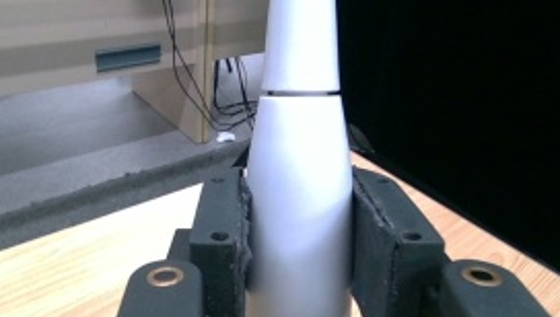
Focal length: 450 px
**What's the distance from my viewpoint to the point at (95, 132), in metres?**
1.710 metres

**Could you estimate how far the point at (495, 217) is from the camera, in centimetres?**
92.1 centimetres

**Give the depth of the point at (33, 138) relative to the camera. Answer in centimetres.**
161.2 centimetres

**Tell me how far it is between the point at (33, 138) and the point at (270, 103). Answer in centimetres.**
177.8 centimetres

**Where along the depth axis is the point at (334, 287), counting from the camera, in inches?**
3.8 inches

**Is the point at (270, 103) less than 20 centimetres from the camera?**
yep

